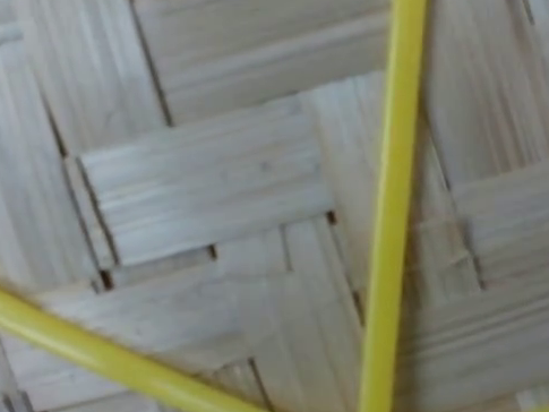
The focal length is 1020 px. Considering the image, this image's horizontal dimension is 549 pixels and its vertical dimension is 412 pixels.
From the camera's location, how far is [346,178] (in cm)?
12.7

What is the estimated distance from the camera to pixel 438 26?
125mm

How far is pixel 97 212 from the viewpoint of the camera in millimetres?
128

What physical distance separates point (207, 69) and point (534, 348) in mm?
54

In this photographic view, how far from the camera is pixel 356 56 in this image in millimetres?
125

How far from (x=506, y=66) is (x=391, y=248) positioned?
0.03 meters

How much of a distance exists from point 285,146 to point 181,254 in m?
0.02

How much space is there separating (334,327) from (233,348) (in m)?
0.01

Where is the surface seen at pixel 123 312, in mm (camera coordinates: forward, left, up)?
(131, 19, -14)

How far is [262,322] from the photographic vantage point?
5.06 inches

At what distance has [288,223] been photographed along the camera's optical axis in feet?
0.42

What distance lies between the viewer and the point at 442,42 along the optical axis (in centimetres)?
12.5

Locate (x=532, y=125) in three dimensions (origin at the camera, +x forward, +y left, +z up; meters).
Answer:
(0.126, -0.032, 0.010)

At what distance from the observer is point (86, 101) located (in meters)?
0.13

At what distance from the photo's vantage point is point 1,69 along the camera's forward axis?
0.13 metres

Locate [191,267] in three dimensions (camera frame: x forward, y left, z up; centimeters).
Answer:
(12.9, 1.0, -0.8)

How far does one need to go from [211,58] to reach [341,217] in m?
0.03
